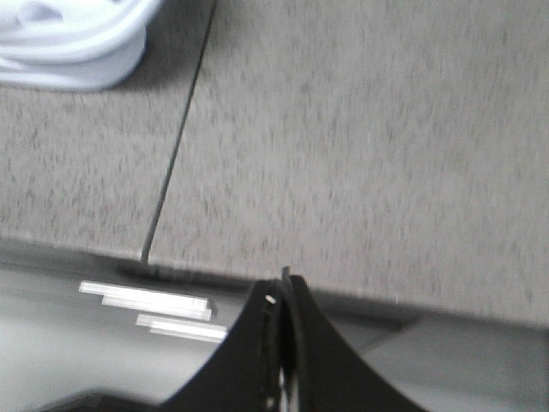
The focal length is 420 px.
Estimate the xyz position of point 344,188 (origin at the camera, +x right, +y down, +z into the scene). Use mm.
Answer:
(50, -5, 289)

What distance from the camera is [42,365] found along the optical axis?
924 mm

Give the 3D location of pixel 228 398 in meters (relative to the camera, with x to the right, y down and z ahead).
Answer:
(-0.006, 0.030, 0.064)

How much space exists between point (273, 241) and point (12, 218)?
0.172 meters

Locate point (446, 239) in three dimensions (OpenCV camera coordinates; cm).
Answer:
(11.3, 2.8, 27.4)

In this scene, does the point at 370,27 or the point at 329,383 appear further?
the point at 370,27

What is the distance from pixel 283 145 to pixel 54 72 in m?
0.171

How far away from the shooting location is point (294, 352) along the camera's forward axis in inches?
3.13

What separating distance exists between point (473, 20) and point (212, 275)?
295mm

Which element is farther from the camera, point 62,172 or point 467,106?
point 467,106

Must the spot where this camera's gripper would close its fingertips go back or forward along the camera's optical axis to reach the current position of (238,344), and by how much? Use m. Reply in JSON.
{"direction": "back", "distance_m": 0.036}

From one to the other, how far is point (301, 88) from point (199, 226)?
0.433 ft

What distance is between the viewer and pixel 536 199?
0.937 ft

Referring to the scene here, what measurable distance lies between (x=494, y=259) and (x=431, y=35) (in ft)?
0.614

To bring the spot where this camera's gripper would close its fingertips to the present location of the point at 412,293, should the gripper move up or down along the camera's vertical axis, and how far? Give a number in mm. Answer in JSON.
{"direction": "down", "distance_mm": 28}

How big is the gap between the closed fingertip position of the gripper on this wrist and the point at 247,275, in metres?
0.153

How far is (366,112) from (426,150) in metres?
0.051

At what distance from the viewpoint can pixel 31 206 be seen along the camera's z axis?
0.283m

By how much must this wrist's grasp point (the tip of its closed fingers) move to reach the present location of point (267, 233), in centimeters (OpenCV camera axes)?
(-0.6, -0.7, 15.9)

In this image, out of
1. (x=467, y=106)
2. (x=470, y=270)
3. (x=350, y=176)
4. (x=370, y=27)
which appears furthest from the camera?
(x=370, y=27)

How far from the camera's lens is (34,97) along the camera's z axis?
1.046ft

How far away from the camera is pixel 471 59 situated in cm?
33.5

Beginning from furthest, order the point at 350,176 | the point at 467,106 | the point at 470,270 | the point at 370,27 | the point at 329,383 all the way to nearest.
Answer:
the point at 370,27 > the point at 467,106 > the point at 350,176 > the point at 470,270 > the point at 329,383

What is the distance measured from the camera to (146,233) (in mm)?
276

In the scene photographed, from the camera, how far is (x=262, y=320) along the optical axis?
90 millimetres

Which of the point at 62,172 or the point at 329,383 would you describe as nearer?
the point at 329,383

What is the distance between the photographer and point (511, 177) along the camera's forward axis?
29.2 cm
